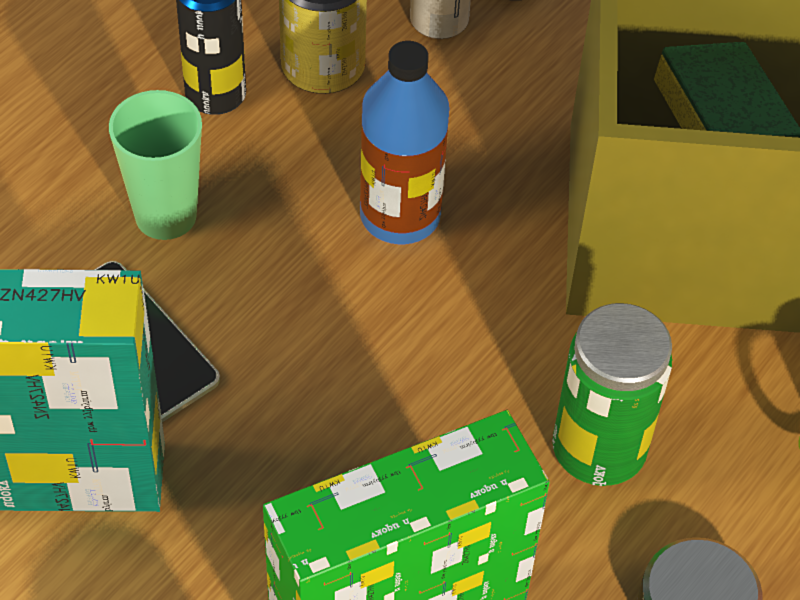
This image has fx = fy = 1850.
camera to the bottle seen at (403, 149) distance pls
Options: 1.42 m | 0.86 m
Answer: 1.42 m
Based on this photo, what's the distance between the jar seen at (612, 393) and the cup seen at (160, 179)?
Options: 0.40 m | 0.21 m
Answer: 0.40 m
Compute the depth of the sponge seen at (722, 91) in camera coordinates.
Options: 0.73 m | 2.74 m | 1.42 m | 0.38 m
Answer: 1.42 m
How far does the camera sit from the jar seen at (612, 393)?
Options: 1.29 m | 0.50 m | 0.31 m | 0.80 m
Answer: 1.29 m
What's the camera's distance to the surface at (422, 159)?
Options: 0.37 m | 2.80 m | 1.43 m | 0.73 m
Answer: 1.43 m
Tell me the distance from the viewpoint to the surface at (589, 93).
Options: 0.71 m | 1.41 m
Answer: 1.41 m
